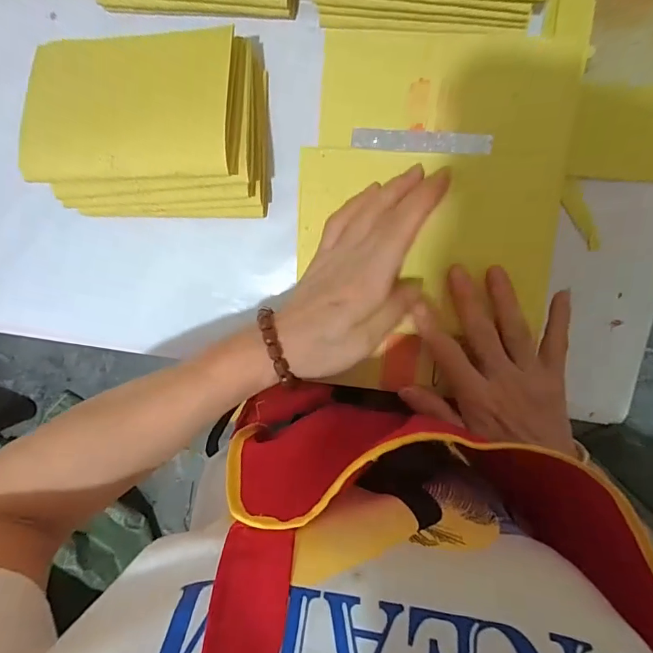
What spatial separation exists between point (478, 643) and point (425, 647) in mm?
17

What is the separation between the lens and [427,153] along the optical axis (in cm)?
28.8

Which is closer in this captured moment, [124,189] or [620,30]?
[124,189]

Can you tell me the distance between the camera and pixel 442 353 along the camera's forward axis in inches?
11.19

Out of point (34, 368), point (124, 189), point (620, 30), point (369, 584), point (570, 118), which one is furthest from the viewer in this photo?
point (34, 368)

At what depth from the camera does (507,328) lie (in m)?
0.284

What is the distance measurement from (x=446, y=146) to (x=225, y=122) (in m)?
0.152

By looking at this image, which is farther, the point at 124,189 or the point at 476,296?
the point at 124,189

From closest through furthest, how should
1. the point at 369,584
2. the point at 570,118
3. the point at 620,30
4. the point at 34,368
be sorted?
the point at 369,584, the point at 570,118, the point at 620,30, the point at 34,368

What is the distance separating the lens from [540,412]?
0.283m

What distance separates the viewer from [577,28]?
0.336 meters

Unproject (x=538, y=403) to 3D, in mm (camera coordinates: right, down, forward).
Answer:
(135, 49, 284)

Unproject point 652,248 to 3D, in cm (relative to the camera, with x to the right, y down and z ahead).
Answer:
(26.0, -6.2, 35.4)

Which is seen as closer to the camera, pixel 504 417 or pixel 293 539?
pixel 293 539

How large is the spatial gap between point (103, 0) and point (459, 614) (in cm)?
47.1

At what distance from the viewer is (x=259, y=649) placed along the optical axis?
13.8 cm

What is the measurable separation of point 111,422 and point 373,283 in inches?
7.30

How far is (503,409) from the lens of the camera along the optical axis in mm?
282

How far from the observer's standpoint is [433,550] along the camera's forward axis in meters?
0.166

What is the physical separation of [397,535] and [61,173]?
337mm

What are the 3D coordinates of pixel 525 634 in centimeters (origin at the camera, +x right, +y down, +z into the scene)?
(6.4, 10.0, 14.4)

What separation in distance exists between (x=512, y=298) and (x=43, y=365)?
5.155 ft

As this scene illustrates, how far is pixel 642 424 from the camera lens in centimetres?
125.4
